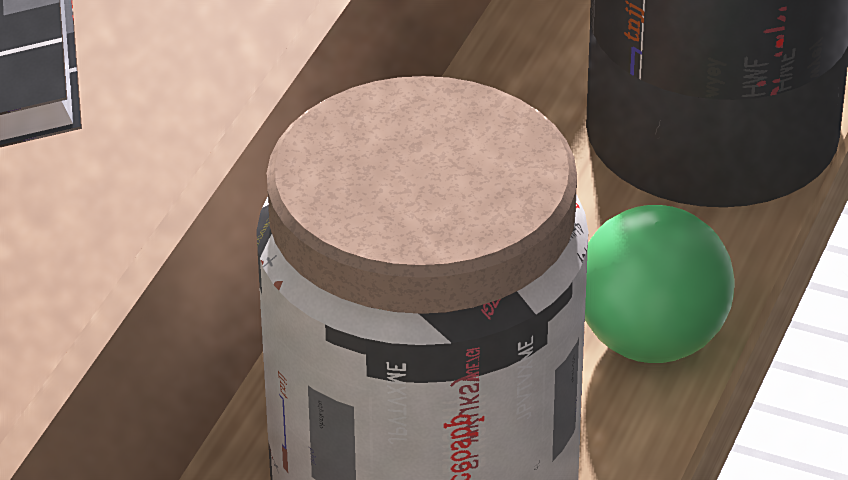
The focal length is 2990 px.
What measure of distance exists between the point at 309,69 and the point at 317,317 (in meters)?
0.13

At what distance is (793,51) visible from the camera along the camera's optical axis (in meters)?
0.83

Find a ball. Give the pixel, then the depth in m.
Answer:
[657, 284], 0.788 m

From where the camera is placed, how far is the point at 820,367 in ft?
5.68

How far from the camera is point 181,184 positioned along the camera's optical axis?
871mm

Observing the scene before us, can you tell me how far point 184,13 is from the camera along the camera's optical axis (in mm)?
933

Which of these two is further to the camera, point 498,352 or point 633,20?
point 633,20

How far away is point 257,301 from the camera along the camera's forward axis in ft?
2.65

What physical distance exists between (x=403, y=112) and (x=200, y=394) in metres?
0.11

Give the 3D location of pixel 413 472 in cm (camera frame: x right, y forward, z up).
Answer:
(-0.3, 71.3, -5.6)

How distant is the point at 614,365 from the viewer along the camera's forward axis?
81.7 centimetres

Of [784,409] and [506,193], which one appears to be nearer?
[506,193]

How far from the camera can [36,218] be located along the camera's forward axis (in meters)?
0.86

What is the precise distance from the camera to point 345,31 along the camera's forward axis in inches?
32.29

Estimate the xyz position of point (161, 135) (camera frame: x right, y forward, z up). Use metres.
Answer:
(-0.078, 0.888, 0.031)

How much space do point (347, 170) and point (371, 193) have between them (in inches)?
0.40

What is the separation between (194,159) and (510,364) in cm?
20.9

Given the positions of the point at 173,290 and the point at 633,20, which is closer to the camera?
the point at 173,290
